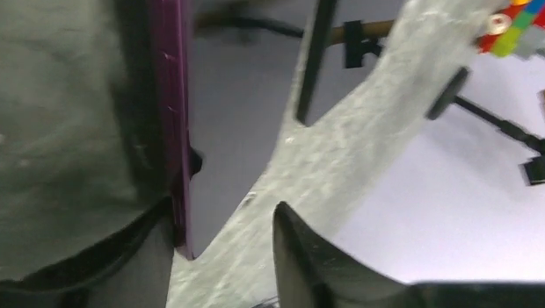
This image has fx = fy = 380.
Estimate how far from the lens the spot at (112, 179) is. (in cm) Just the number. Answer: 11.2
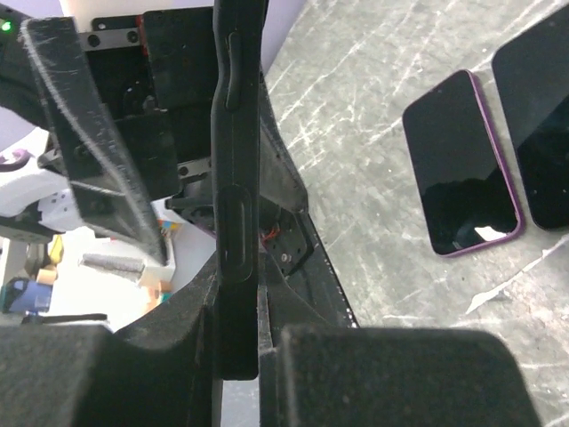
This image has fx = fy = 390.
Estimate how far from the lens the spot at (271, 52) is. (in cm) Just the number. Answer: 67.7
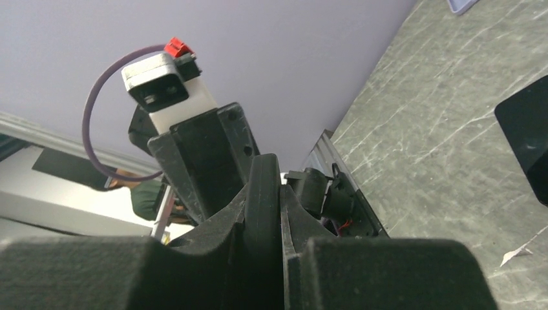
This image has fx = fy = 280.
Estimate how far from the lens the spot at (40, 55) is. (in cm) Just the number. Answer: 63.9
